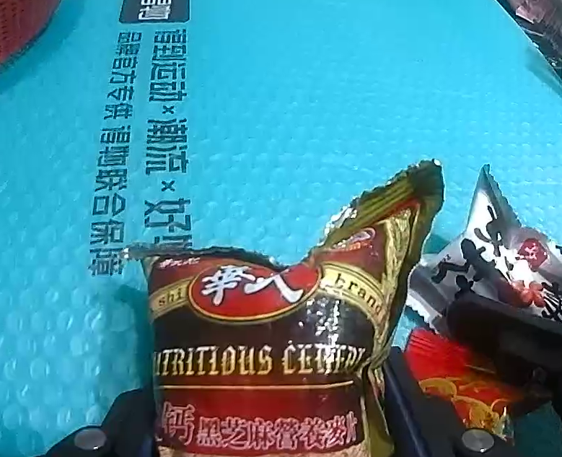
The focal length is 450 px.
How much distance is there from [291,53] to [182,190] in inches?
3.94

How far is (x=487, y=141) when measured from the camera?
0.646 ft

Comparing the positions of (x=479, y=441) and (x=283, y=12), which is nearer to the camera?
(x=479, y=441)

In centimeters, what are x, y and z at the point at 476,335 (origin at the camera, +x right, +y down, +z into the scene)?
(6.1, 3.3, 12.6)

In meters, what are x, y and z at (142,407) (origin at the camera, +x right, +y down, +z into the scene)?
(-0.029, 0.038, 0.085)

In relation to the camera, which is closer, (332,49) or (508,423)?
(508,423)

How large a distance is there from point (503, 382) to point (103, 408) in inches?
4.68

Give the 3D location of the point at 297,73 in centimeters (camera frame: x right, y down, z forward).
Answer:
(0.8, -7.3, 20.0)

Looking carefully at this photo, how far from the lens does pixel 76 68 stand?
18.1 centimetres

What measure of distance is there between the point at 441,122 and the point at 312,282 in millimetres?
151

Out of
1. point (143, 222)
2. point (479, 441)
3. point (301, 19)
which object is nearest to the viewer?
point (479, 441)

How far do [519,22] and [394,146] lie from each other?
0.253 meters

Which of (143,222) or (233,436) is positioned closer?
(233,436)

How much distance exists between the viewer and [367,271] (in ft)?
0.275

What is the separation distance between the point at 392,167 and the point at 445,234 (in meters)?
0.036

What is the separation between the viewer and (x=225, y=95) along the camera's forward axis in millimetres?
184

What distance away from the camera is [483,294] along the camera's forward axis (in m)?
0.130

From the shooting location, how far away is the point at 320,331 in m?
0.077

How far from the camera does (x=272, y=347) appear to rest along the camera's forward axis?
0.076 m

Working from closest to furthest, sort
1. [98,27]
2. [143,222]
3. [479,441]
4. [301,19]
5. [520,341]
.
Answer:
[479,441] → [520,341] → [143,222] → [98,27] → [301,19]

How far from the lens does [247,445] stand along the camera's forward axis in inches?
2.81

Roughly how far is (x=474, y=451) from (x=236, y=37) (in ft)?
0.672

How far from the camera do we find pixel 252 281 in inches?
3.27
